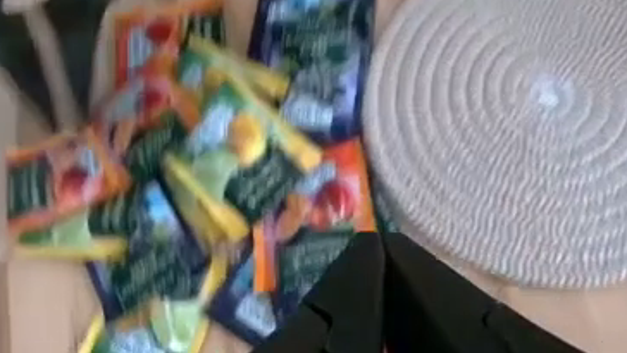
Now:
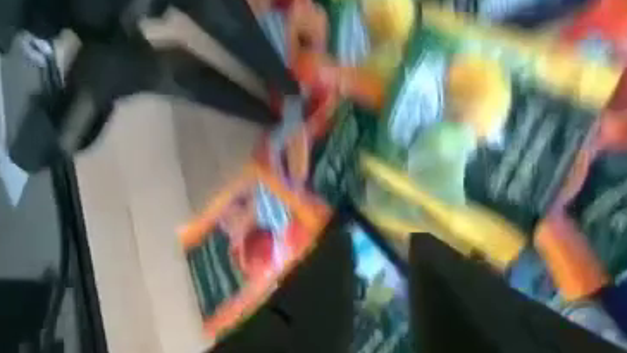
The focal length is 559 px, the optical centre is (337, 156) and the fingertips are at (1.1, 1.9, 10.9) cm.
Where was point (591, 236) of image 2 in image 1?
[282, 263]
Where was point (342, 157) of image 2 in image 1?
[153, 149]
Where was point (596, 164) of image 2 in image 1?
[302, 230]
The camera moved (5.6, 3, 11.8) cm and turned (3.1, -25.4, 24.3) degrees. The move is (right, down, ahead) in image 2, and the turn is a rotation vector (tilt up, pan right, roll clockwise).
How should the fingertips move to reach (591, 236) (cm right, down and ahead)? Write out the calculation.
Match in image 1: (282, 263)
Lens distortion: small
With the camera's turn undone = (282, 263) rotated by (-3.1, 25.4, -24.3) degrees = (594, 262)
Disparity in y = 262 − 236 = 26 px
Pixels from centre = 262 − 156 = 106 px
Depth = (focal length × move down − pixels from centre × move ahead) / disparity = (559 × 3 − 106 × 11.8) / 26 = (1677 − 1250.8) / 26 = 426.2 / 26 = 16.4 cm
Right of the camera = (x − centre x) × depth / focal length = (591 − 337) × 16.4 / 559 = 7.5 cm
Down from the camera = (y − centre y) × depth / focal length = (236 − 156) × 16.4 / 559 = 2.3 cm
Offset = (right, down, depth) − fingertips = (7.5, 2.3, 16.4) − (1.1, 1.9, 10.9) = (6.4, 0.4, 5.5) cm
Between the fingers? no
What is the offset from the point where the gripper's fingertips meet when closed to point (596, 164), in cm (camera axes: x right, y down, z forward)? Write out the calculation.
Match in image 1: (302, 230)
Lens distortion: small
With the camera's turn undone = (302, 230) rotated by (-3.1, 25.4, -24.3) degrees = (599, 221)
Disparity in y = 221 − 164 = 57 px
Pixels from centre = 221 − 156 = 65 px
Depth = (focal length × move down − pixels from centre × move ahead) / disparity = (559 × 3 − 65 × 11.8) / 57 = (1677 − 767) / 57 = 910 / 57 = 16.0 cm
Right of the camera = (x − centre x) × depth / focal length = (596 − 337) × 16.0 / 559 = 7.4 cm
Down from the camera = (y − centre y) × depth / focal length = (164 − 156) × 16.0 / 559 = 0.2 cm
Offset = (right, down, depth) − fingertips = (7.4, 0.2, 16.0) − (1.1, 1.9, 10.9) = (6.3, -1.7, 5.1) cm
Between the fingers? no
